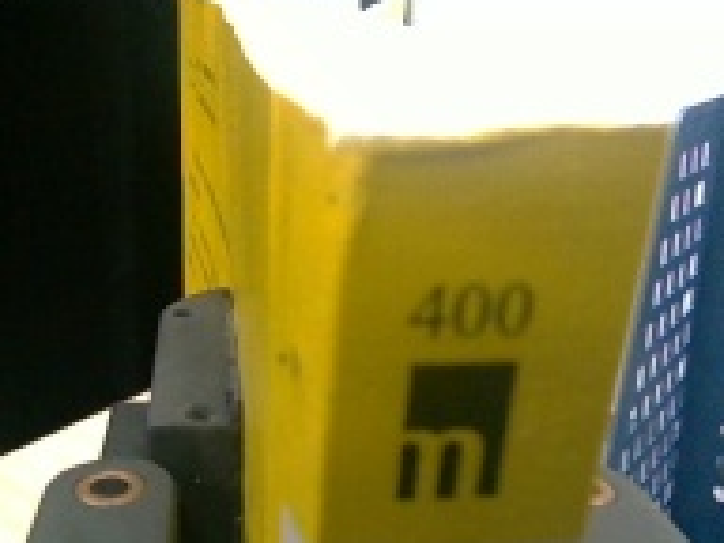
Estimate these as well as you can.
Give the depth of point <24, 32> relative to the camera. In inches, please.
approx. 54.1 inches
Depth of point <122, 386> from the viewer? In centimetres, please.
approx. 170.9 centimetres
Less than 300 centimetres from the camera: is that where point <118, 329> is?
yes
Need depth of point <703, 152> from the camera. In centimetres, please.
approx. 42.4 centimetres
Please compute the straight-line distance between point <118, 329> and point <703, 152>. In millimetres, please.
approx. 1429 millimetres
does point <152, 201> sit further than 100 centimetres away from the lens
yes
